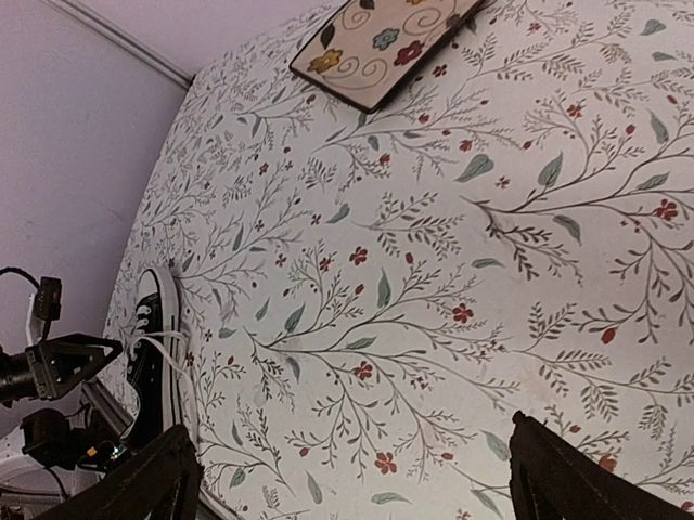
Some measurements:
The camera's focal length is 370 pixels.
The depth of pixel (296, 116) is 43.3cm.
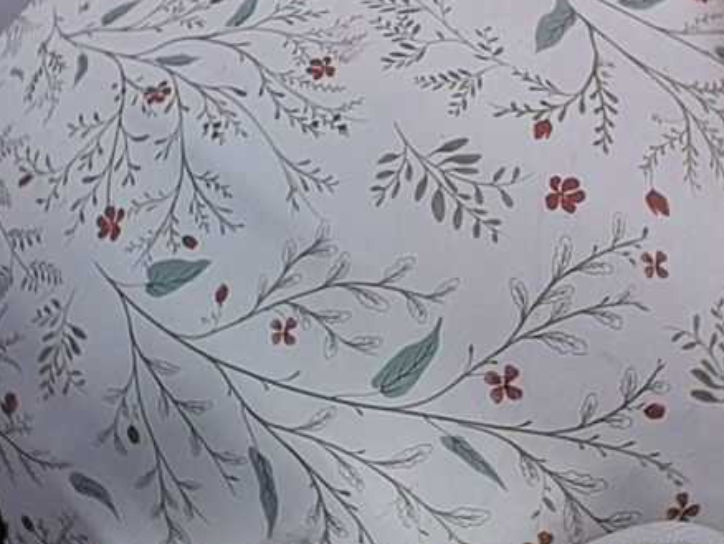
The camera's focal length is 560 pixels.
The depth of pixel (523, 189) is 21.9cm.
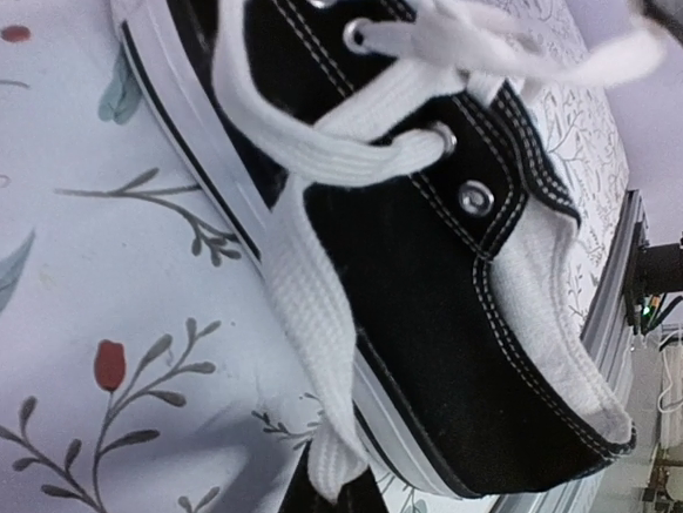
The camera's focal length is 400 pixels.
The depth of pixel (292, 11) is 8.0cm.
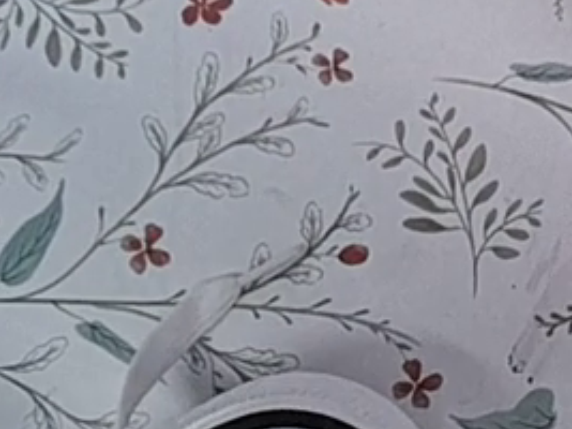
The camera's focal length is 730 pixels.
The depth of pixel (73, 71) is 22.0cm.
